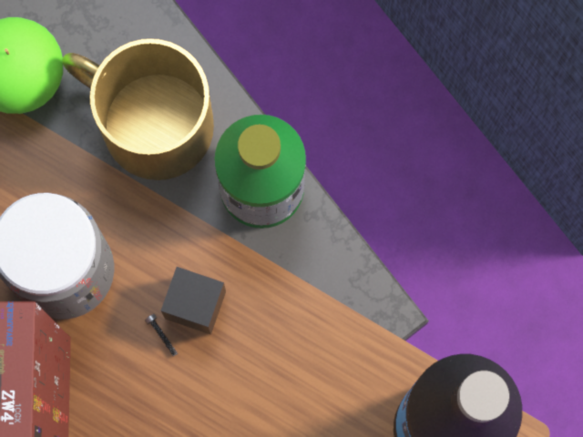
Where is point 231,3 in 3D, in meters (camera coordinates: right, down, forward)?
(-0.077, -0.278, 2.345)

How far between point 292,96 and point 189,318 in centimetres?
99.1

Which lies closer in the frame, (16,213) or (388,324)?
(16,213)

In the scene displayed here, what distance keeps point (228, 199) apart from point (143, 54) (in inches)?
5.10

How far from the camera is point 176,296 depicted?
136.5cm

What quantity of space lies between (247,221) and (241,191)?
0.298 ft

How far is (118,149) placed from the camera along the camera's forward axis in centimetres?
135.7

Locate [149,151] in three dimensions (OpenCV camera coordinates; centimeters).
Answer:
(-10.4, -4.9, 133.9)

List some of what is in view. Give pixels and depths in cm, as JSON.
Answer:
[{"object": "bolt", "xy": [160, 333], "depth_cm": 140.4}, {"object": "mug", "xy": [149, 106], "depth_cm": 144.0}]

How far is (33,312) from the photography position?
1207 millimetres

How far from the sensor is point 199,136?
4.476 feet

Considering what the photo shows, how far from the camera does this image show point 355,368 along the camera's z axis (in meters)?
1.406

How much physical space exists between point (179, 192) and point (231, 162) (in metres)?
0.129

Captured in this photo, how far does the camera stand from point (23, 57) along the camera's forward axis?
138.0 cm

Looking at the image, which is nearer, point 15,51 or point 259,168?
point 259,168

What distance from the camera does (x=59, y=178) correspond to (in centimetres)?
143.3

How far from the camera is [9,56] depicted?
54.29 inches

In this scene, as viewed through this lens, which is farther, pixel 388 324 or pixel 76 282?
pixel 388 324
